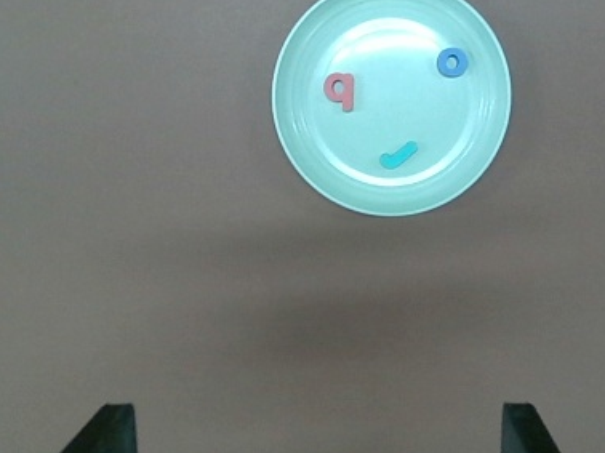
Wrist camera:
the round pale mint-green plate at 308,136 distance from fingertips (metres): 0.384
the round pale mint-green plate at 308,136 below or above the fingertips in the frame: above
